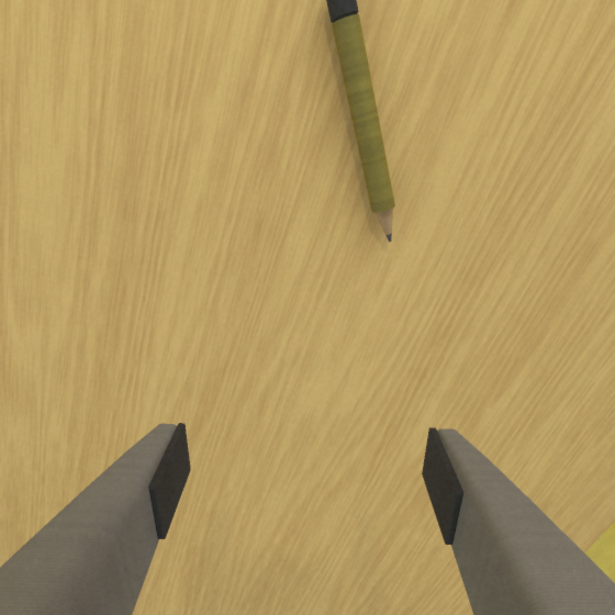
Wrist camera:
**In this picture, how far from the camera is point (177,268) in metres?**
0.182 meters.

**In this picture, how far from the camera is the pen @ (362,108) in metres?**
0.147 meters.

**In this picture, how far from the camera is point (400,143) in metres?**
0.161 meters.

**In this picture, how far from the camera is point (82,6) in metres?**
0.141 meters.

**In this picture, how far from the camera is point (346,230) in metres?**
0.175 meters.

